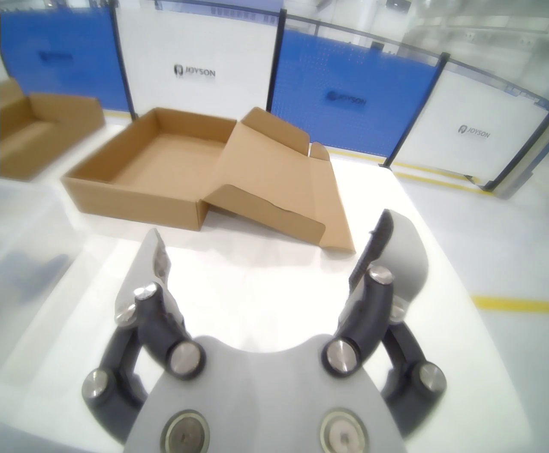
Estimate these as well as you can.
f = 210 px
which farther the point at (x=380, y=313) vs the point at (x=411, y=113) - the point at (x=411, y=113)
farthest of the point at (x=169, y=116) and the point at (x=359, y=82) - the point at (x=359, y=82)
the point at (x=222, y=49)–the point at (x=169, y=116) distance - 186 cm
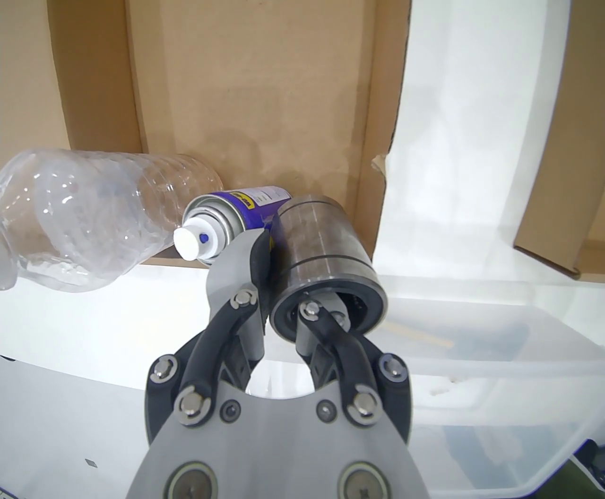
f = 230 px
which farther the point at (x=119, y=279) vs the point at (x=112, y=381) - the point at (x=112, y=381)
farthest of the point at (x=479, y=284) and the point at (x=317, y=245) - the point at (x=479, y=284)
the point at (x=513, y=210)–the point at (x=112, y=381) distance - 58 cm
